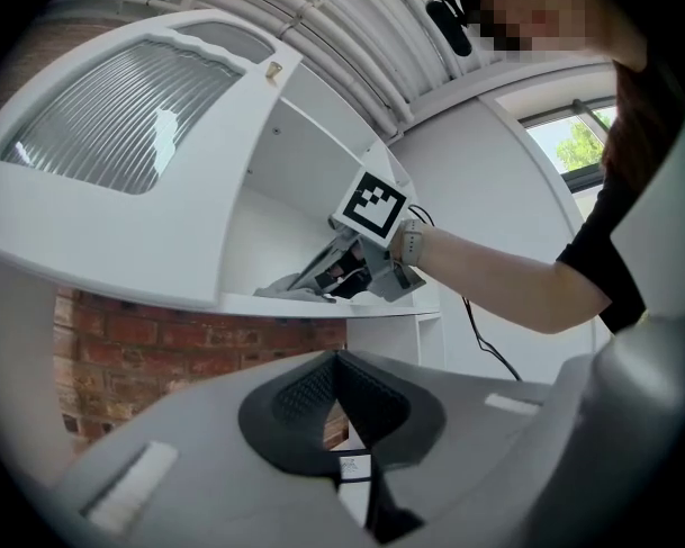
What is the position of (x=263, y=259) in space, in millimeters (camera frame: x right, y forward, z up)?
(-190, 386, 35)

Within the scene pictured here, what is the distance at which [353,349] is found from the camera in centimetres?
49.8

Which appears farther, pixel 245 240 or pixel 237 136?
pixel 245 240

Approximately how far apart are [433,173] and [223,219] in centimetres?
139.9

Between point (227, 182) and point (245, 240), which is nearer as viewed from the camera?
point (227, 182)

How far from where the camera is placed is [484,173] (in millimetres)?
818

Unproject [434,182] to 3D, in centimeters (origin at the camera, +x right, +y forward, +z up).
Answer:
(66.3, 104.1, 64.9)

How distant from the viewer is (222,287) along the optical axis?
30.3 centimetres

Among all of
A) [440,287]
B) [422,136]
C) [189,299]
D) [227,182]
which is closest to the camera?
[189,299]

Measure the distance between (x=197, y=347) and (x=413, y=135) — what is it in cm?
192.7

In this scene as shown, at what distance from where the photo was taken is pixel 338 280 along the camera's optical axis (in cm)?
20.3

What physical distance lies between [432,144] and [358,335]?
1.525m

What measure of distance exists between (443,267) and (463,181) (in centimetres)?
116.4

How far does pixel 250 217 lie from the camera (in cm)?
37.2

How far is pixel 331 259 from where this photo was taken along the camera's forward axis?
0.195 m

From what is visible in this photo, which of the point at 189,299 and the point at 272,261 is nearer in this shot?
the point at 189,299

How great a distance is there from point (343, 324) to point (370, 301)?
0.703ft

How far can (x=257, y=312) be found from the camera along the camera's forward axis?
4.88 inches

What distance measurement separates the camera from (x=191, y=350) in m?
0.276

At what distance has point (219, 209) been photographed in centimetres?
10.1

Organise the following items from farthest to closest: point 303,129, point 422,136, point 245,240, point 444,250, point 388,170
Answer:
point 422,136, point 388,170, point 245,240, point 303,129, point 444,250

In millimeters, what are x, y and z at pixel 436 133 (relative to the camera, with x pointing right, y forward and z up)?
(793, 1056, 1164)

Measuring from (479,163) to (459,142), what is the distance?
0.270m
